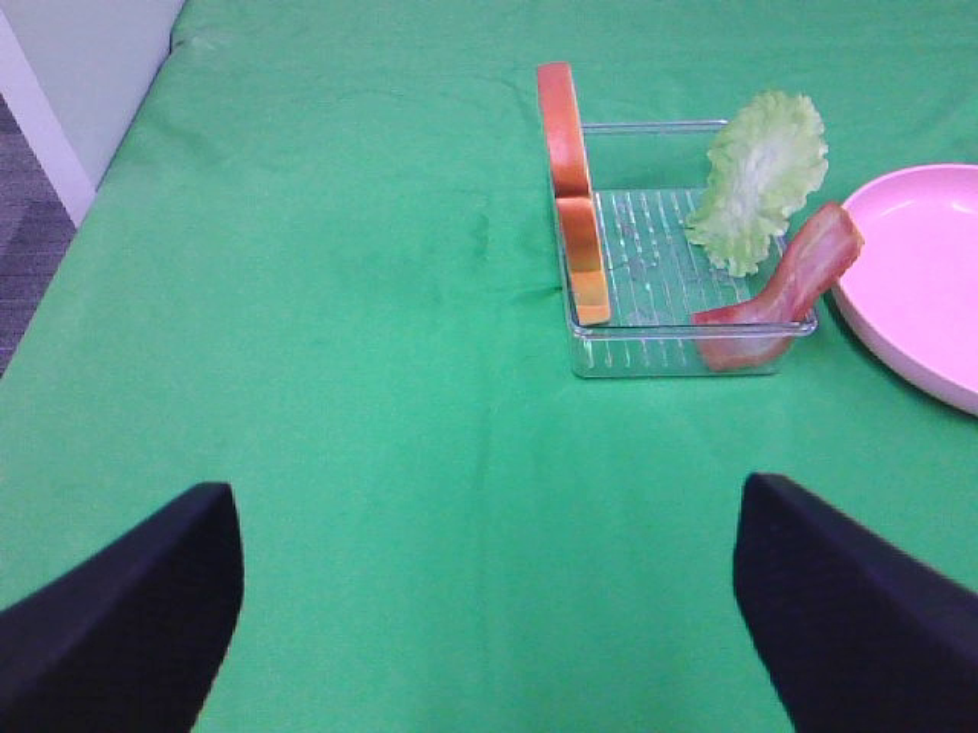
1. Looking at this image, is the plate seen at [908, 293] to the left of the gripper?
No.
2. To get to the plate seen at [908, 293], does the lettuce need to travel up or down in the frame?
Down.
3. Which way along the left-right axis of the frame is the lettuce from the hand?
Right.
